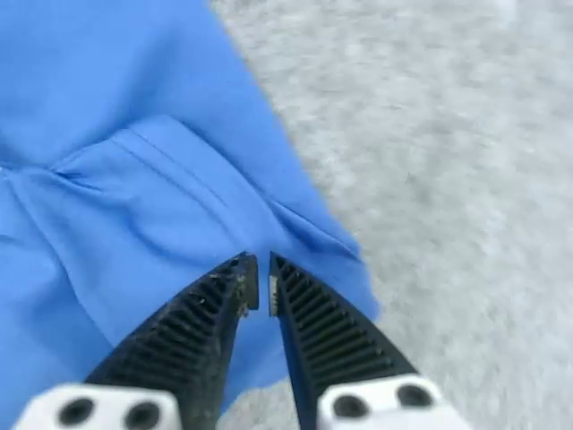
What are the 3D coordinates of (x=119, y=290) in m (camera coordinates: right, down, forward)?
(-0.063, 0.031, 0.159)

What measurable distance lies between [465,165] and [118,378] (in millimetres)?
177

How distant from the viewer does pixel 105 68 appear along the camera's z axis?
0.137m

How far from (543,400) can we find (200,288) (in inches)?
11.21

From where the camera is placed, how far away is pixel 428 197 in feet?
0.651

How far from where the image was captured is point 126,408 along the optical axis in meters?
0.072

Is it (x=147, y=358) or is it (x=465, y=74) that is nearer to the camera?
(x=147, y=358)

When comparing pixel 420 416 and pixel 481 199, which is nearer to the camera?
pixel 420 416

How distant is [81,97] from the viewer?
138 millimetres

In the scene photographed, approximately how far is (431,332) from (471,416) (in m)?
0.082

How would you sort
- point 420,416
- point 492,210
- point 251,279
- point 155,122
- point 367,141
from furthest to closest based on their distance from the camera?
1. point 492,210
2. point 367,141
3. point 155,122
4. point 251,279
5. point 420,416

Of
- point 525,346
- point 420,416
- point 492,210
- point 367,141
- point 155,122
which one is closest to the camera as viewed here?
point 420,416

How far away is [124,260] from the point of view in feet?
0.515

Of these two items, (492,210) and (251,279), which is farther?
(492,210)

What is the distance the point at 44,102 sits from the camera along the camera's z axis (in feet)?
0.448

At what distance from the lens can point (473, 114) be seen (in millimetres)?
189

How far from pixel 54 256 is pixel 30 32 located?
0.254 feet

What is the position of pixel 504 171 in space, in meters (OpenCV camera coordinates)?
(0.112, -0.019, 0.205)

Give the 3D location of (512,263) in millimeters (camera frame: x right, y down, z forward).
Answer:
(129, 30, 228)

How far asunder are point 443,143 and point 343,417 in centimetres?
15.0

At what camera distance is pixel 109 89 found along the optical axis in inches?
5.46

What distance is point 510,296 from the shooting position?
23.6 centimetres

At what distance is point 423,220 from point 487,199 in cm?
3.7
